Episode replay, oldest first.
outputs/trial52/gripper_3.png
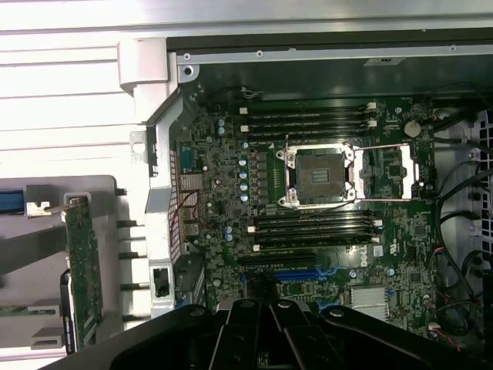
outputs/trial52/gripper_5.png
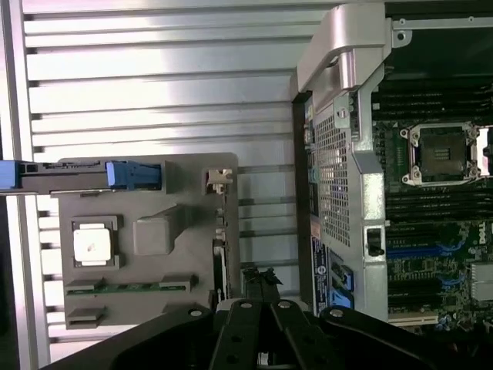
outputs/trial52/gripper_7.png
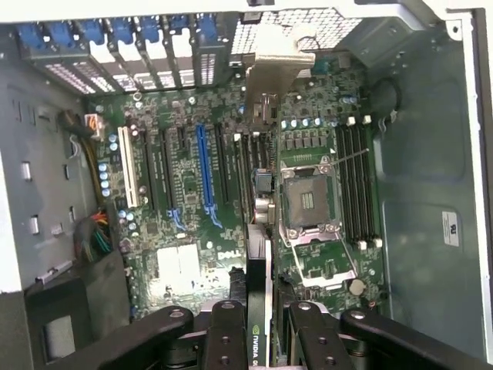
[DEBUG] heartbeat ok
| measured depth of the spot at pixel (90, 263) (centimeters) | 26 |
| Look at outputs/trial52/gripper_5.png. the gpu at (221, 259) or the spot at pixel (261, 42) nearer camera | gpu at (221, 259) |
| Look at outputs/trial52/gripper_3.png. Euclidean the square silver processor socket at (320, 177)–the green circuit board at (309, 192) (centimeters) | 2 |
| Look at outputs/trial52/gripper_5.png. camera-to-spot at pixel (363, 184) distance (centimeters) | 21 |
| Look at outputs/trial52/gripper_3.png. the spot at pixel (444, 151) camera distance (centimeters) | 37 |
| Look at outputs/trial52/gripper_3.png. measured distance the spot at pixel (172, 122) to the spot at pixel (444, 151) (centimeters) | 34 |
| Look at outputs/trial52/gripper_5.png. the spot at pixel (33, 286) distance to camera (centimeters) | 37 |
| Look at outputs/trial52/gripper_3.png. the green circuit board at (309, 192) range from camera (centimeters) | 36 |
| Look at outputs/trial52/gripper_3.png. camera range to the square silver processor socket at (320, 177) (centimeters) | 36 |
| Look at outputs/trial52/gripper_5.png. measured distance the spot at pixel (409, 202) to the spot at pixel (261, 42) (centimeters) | 27 |
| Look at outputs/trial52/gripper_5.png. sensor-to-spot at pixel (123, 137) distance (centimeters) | 37 |
